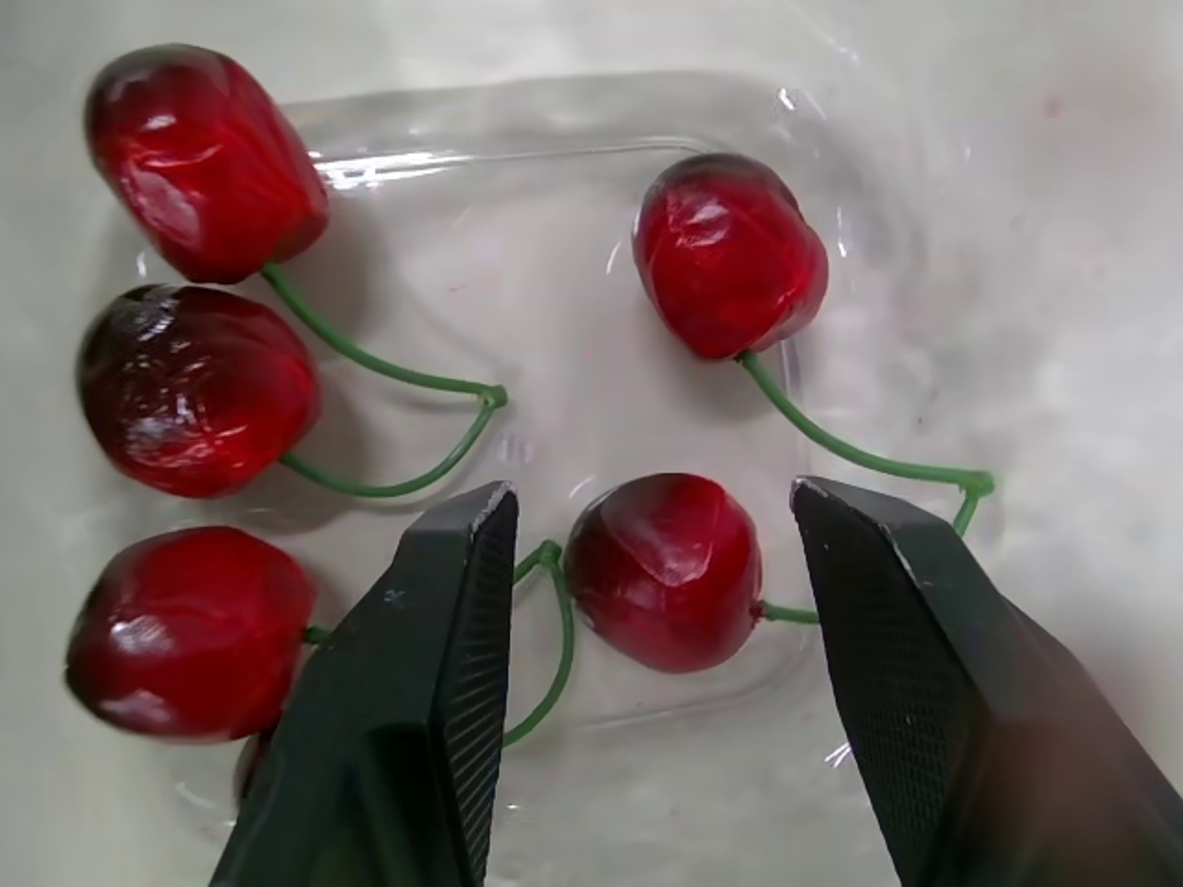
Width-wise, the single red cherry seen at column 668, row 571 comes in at 0.028 meters.
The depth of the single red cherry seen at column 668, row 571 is 0.099 meters.
